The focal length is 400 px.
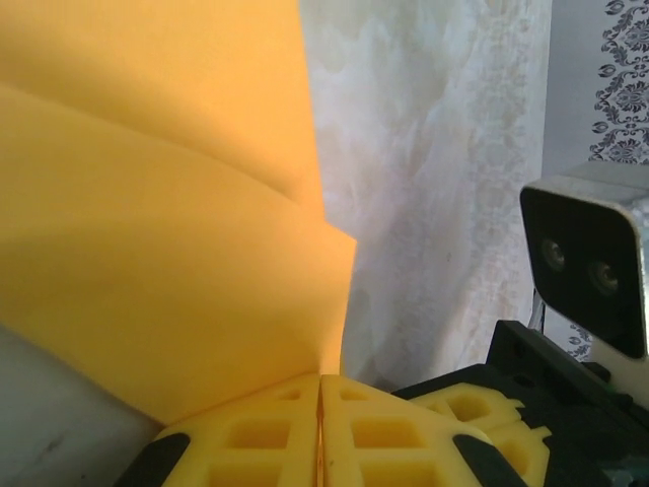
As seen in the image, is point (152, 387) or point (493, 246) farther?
point (493, 246)

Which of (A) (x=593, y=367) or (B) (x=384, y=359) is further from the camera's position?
(B) (x=384, y=359)

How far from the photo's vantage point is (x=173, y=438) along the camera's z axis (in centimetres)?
6.2

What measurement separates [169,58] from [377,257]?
87 millimetres

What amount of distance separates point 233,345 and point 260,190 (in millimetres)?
31

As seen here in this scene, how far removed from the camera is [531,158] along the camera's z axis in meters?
0.357

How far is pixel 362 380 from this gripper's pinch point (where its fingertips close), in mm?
43

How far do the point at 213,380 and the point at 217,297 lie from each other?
1.7 cm

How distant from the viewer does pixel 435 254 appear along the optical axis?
17.7cm

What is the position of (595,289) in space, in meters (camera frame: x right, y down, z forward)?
(0.068, 0.011, 0.097)

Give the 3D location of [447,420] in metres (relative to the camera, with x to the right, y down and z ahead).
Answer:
(0.022, 0.030, 0.068)

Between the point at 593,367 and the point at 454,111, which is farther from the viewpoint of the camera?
the point at 454,111

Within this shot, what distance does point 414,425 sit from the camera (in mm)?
68

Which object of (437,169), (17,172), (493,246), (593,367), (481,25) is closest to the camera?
(17,172)

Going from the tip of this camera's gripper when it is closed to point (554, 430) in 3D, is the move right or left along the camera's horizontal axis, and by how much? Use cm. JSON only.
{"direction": "right", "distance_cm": 5.6}

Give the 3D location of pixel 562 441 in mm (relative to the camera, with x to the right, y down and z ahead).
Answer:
(57, 45, 92)

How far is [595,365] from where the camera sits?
0.120 meters

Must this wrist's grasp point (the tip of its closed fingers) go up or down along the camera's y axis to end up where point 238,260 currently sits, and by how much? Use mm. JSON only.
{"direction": "up", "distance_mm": 32}

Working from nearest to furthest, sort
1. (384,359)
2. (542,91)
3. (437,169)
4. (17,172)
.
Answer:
(17,172)
(384,359)
(437,169)
(542,91)

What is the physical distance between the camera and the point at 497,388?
0.360 ft

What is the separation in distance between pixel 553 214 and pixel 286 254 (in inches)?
2.77

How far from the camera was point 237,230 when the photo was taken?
0.075 m

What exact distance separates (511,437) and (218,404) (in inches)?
2.62

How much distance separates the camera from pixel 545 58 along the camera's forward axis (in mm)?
356

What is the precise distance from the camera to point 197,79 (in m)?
0.068

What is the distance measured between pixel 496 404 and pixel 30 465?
9.9cm

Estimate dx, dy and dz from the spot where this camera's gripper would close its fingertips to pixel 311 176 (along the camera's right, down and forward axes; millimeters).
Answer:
(-2, -51, 3)
